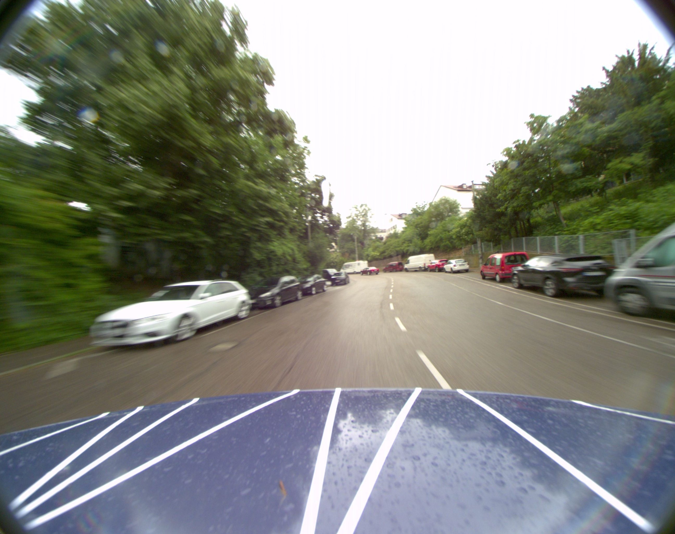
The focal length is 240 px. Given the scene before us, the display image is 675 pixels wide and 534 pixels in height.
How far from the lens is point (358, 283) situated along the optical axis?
1025 inches

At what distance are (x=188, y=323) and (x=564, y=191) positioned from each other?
73.7 ft

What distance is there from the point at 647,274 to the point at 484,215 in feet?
66.3

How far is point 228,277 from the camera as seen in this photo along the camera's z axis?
58.8 feet

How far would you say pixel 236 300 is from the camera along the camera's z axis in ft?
26.1

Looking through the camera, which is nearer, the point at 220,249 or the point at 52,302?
the point at 52,302

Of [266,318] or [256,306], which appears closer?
[266,318]

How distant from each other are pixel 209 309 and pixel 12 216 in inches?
198

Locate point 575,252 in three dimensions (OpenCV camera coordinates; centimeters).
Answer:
(1370, -100, 1372)

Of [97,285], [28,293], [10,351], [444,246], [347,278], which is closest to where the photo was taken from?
[10,351]

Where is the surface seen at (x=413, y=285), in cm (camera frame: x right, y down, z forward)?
(554, 120, 1761)

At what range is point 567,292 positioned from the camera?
27.9ft

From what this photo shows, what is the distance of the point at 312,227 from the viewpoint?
31.5 metres

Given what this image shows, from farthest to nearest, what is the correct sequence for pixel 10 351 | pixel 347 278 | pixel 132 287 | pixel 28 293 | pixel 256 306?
pixel 347 278
pixel 132 287
pixel 256 306
pixel 28 293
pixel 10 351

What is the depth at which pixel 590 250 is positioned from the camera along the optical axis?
1295 centimetres

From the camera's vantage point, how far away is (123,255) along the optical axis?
12.4 metres

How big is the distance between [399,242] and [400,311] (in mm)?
48205

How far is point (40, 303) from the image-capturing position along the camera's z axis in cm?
624

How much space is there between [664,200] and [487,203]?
10.4 metres

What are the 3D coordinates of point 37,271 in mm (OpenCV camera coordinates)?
(-8195, 39, 6449)

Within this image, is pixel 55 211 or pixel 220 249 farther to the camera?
pixel 220 249

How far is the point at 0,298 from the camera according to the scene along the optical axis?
18.2 feet

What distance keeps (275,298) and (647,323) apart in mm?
11511
